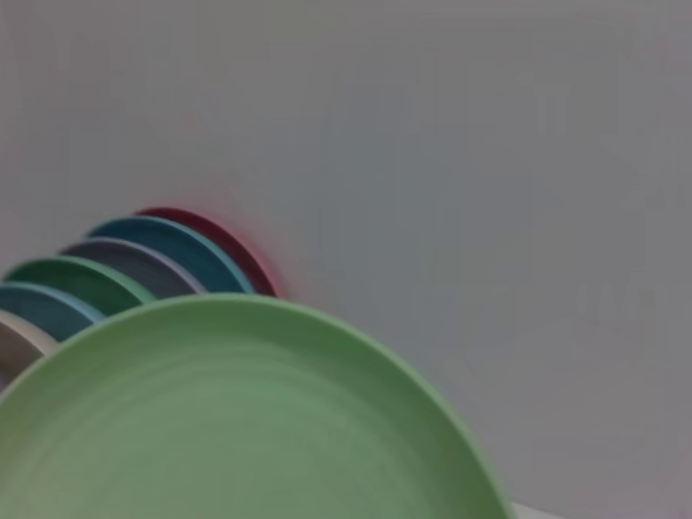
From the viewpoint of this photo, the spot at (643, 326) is 398 mm away.
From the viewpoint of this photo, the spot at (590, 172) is 375 mm away.
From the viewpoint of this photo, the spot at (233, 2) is 436 mm away.
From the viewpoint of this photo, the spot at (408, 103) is 409 mm away.
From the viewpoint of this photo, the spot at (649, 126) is 353 mm away.
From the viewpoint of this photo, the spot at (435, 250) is 441 mm away.
